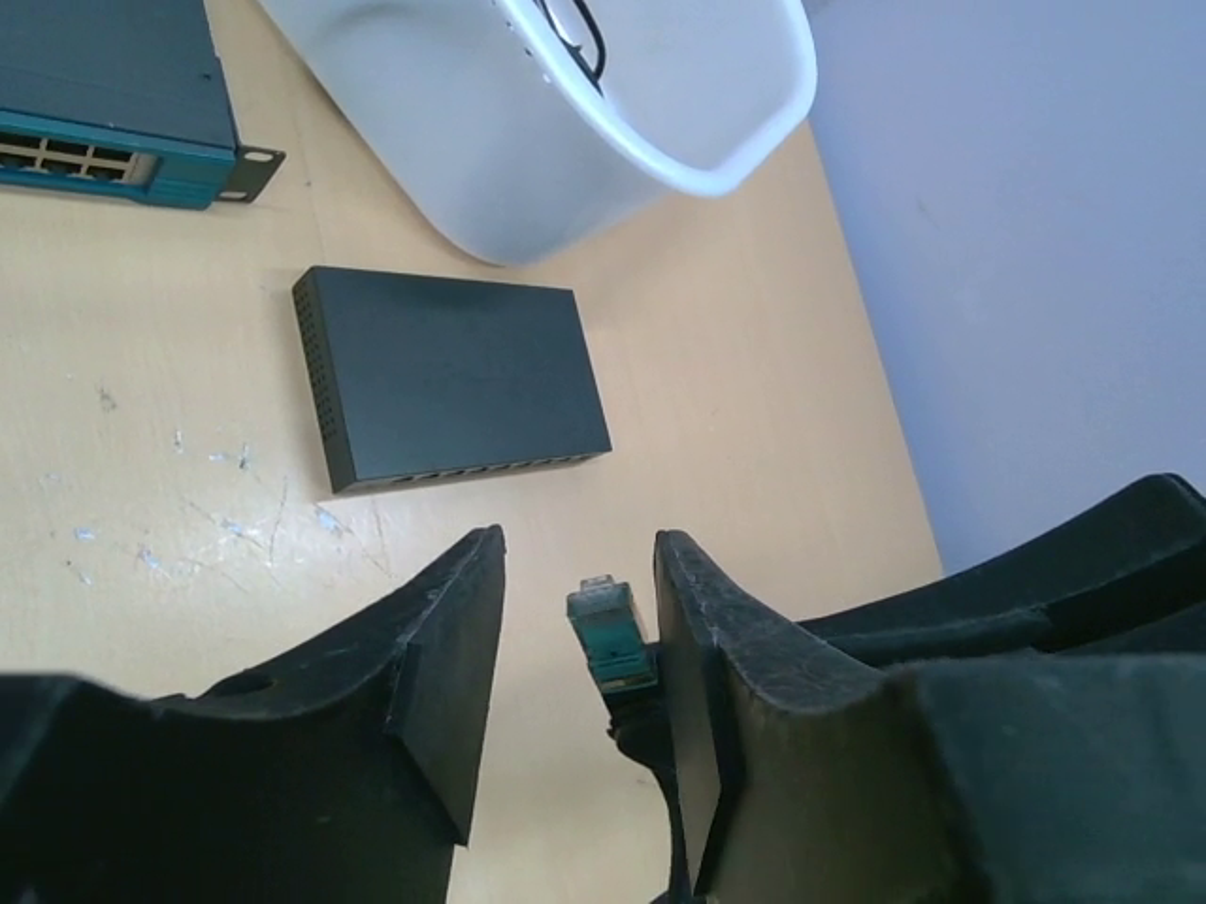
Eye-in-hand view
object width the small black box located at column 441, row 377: 100 mm
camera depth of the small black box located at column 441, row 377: 354 mm
